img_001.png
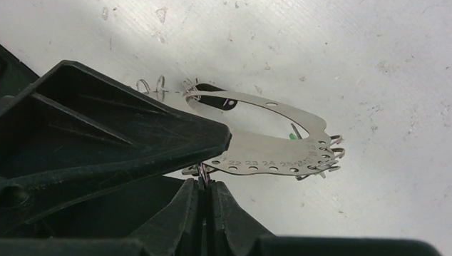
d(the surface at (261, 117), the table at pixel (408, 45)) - 151 mm
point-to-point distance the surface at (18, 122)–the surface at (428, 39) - 328 mm
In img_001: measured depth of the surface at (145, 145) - 123 mm
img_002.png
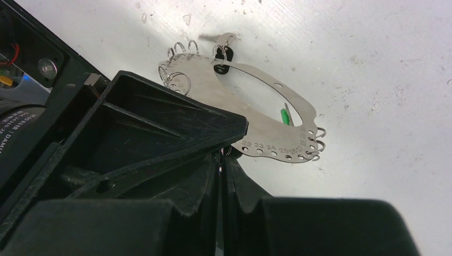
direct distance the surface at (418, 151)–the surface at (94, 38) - 492 mm
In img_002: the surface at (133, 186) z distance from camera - 117 mm
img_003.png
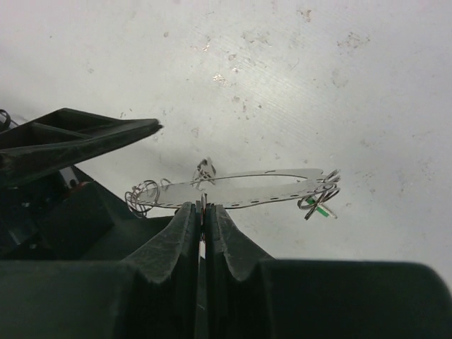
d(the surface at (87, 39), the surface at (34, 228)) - 359 mm
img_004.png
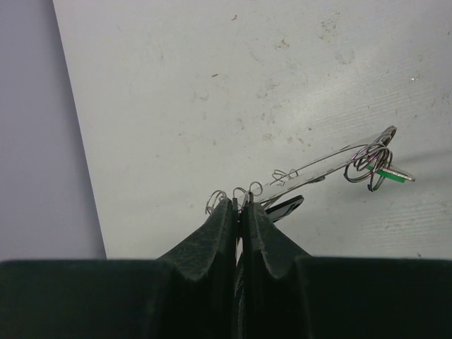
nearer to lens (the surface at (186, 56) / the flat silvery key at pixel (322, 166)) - The flat silvery key at pixel (322, 166)
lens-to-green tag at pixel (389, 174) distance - 371 mm
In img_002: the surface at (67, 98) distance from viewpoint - 123 mm
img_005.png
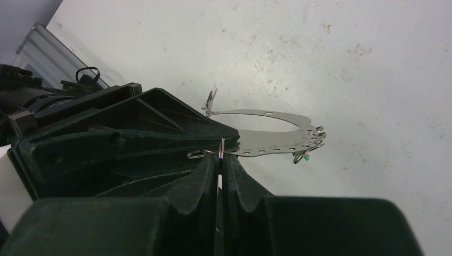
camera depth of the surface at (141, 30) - 486 mm
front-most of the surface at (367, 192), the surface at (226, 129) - The surface at (226, 129)
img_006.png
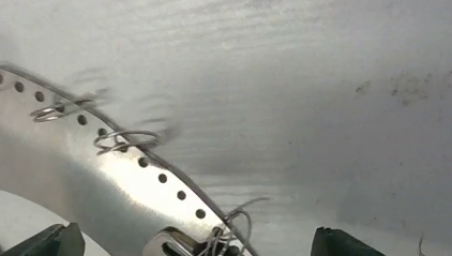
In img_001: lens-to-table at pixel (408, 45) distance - 296 mm
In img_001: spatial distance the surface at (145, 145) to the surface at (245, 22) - 216 mm
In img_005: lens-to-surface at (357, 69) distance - 395 mm
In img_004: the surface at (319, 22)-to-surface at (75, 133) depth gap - 337 mm
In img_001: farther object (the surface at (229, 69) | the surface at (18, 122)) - The surface at (229, 69)
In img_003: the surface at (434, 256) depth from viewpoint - 396 mm
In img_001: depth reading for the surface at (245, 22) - 303 mm
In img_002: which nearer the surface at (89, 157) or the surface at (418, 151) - The surface at (89, 157)
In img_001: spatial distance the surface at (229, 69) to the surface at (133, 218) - 200 mm
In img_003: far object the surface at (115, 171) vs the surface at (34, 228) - The surface at (115, 171)
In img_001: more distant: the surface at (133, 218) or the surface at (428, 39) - The surface at (428, 39)
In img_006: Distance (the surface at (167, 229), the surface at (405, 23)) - 110 mm
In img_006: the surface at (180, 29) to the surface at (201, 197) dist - 61 mm
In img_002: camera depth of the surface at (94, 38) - 327 mm
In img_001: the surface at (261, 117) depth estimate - 333 mm
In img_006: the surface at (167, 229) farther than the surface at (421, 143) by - 35 mm
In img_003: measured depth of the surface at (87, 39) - 441 mm
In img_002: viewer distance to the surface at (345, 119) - 324 mm
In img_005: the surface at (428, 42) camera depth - 373 mm
